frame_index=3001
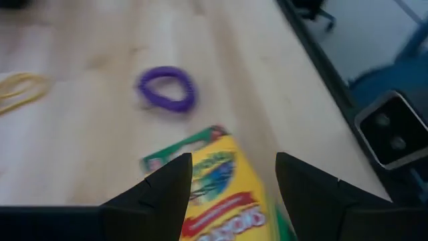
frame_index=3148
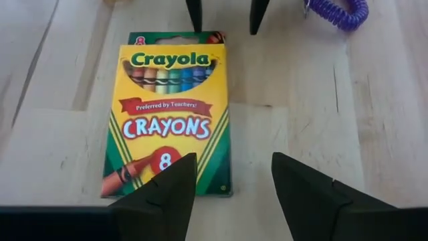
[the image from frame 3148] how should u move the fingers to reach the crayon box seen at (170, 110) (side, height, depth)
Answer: Left by 37 millimetres; up by 18 millimetres; forward by 28 millimetres.
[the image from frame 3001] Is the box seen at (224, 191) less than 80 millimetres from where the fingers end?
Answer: Yes.
